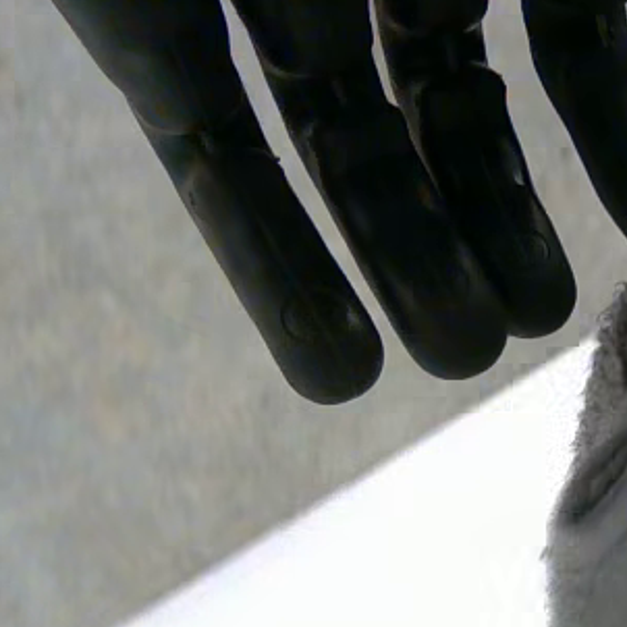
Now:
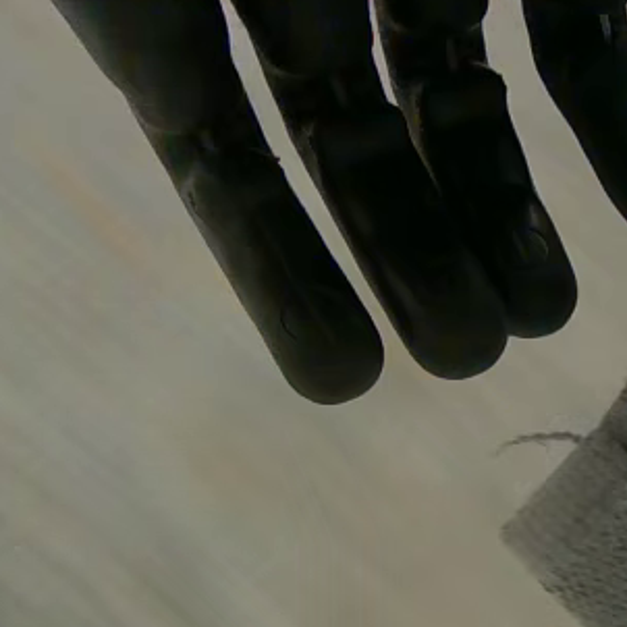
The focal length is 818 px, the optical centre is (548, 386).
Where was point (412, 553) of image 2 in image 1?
[1, 307]
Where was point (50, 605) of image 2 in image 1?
out of view
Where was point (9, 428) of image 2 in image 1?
out of view
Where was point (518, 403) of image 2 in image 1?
[138, 193]
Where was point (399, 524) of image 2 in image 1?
out of view
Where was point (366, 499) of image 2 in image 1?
out of view
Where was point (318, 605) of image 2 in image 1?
out of view
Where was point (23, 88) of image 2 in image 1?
out of view
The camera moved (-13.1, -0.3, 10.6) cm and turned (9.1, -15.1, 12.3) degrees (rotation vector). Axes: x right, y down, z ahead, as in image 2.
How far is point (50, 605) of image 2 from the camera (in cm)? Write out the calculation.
Match in image 1: out of view, so can't triangulate
Estimated depth ≈ 51.4 cm
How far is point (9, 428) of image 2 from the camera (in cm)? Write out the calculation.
Match in image 1: out of view, so can't triangulate
Estimated depth ≈ 51.5 cm
